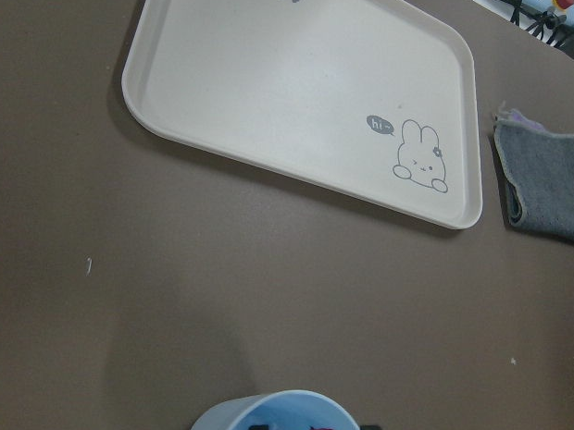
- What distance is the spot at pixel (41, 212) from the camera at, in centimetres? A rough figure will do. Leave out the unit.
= 24
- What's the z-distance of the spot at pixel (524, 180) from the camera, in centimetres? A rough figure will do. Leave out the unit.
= 42
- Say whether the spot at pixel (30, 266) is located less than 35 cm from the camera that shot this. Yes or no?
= Yes
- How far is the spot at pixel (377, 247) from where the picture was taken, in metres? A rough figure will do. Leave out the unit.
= 0.33
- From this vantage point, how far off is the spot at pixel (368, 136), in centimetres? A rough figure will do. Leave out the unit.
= 36
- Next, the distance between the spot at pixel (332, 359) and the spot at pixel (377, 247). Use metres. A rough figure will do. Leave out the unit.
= 0.09
